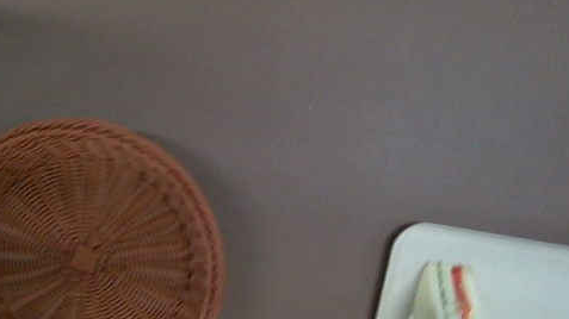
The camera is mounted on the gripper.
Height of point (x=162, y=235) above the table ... 0.6 inches
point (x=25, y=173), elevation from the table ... 0.8 inches
